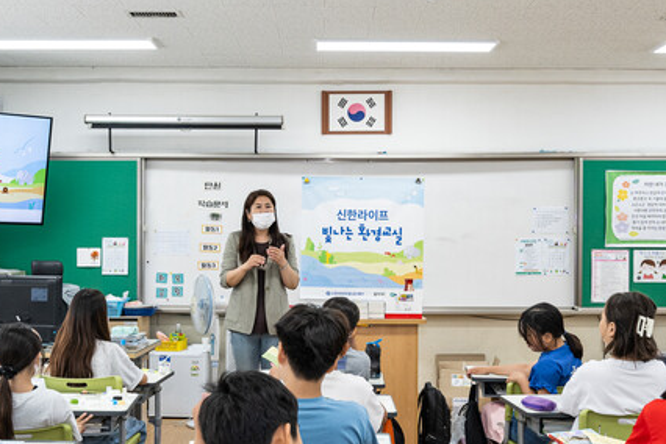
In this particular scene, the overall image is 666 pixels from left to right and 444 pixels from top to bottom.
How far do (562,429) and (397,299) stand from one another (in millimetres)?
3467

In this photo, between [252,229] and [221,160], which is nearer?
[252,229]

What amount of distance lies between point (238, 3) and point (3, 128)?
7.82 feet

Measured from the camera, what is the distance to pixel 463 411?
5.71m

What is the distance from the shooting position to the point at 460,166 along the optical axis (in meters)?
7.66

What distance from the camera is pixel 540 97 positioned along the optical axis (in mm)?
7747

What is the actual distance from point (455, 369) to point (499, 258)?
3.32 ft

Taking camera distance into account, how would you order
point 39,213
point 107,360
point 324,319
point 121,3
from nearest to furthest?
point 324,319, point 107,360, point 121,3, point 39,213

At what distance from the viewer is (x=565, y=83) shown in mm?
7742

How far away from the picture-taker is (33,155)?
7281 mm

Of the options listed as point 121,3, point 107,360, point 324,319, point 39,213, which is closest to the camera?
point 324,319

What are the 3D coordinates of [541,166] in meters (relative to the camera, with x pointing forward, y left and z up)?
(7.64, -1.70, 0.44)

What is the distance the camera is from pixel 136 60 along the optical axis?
760 centimetres

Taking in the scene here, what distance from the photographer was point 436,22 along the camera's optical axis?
20.5ft

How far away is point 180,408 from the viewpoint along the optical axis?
7400 millimetres

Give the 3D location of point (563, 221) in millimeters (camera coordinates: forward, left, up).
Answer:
(7597, -1882, 0)

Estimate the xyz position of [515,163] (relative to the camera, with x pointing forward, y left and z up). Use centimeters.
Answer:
(765, -149, 47)

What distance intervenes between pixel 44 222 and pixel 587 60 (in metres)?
4.50

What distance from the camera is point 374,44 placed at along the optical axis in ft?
22.7

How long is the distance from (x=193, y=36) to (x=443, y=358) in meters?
3.15

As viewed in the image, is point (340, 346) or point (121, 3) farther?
point (121, 3)

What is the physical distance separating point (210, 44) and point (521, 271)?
9.90 feet

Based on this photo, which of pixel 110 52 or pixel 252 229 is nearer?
pixel 252 229
